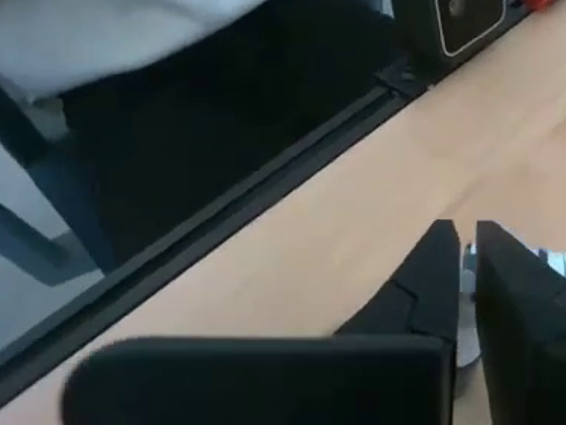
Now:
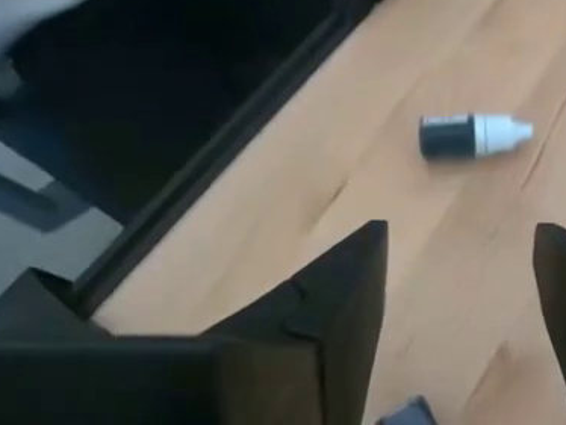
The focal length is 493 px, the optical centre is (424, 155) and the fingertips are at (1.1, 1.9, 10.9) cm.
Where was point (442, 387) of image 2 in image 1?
out of view
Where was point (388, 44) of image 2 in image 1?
[439, 133]
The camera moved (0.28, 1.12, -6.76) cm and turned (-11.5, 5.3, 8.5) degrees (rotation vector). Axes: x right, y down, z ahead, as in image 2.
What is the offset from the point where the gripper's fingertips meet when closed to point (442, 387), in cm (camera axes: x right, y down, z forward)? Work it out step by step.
In image 1: out of view, so can't triangulate
Depth by eye ≈ 17.7 cm
Right of the camera = (x - centre x) * depth / focal length = (442 - 424) * 17.7 / 493 = 0.6 cm
Down from the camera = (y - centre y) * depth / focal length = (387 - 155) * 17.7 / 493 = 8.3 cm
From the fingertips = (right, down, depth) - fingertips = (0.6, 8.3, 17.7) - (1.1, 1.9, 10.9) = (-0.5, 6.4, 6.8) cm
Between the fingers? no
